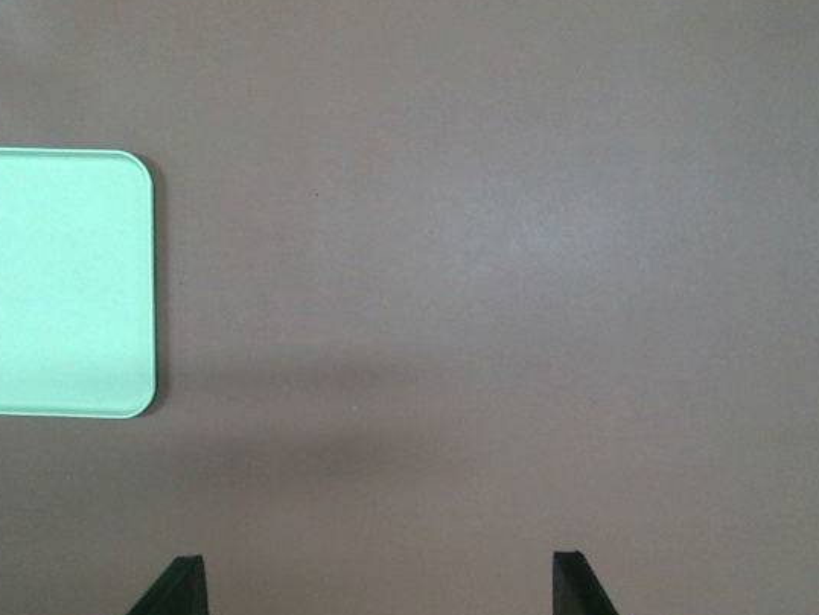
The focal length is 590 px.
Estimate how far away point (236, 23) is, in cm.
56.2
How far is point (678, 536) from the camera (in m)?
0.605
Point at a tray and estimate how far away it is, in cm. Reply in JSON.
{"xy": [41, 258], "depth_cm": 58.8}
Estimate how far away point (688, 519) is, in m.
0.603
